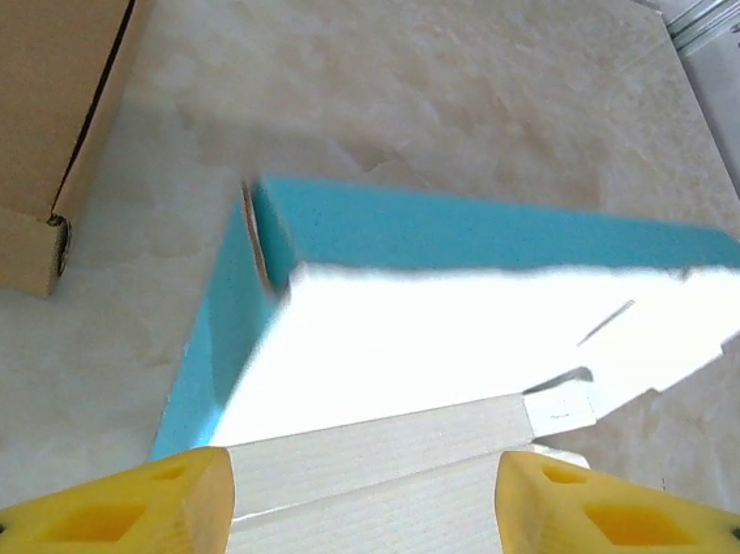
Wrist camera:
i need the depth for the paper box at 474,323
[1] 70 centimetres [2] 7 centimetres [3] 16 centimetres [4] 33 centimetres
3
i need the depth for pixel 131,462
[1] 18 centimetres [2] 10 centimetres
1
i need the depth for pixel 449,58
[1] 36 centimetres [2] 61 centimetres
1
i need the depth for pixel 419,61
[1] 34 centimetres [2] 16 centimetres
1
